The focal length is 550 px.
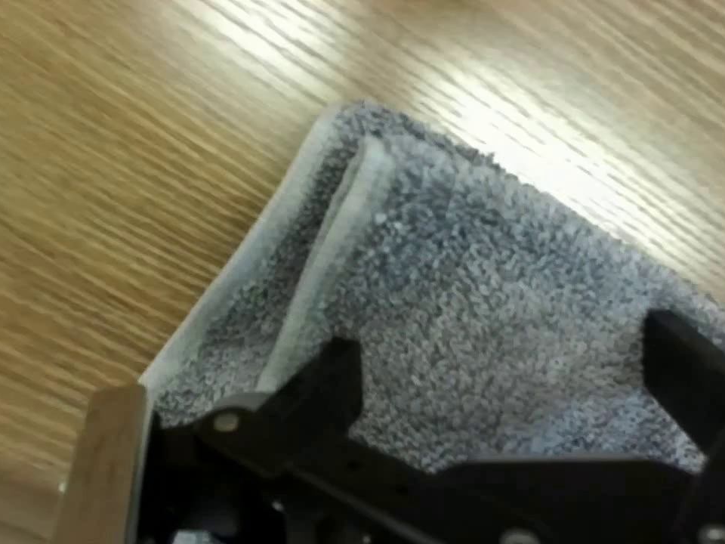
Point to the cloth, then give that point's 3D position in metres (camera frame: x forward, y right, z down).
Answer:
(487, 287), at (0.147, 0.034, 0.004)

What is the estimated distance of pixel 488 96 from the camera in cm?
15.7

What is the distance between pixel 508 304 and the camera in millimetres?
148

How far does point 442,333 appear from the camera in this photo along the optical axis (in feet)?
0.492

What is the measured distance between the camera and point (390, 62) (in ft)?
0.510

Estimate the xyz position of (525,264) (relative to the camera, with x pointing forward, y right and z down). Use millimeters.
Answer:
(146, 44, -2)

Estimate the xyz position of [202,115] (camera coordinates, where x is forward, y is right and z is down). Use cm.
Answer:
(15.4, -4.3, -4.3)

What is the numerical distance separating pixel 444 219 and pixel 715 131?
0.309 feet

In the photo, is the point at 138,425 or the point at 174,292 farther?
the point at 174,292

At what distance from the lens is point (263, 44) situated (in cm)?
15.3

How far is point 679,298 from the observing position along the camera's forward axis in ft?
0.499

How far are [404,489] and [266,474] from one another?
23 mm

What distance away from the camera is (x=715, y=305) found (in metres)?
0.155

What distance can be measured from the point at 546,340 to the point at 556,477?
0.220 feet

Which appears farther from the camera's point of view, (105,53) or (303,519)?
(105,53)

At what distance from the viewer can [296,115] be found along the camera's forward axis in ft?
0.508

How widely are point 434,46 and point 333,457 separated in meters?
0.118
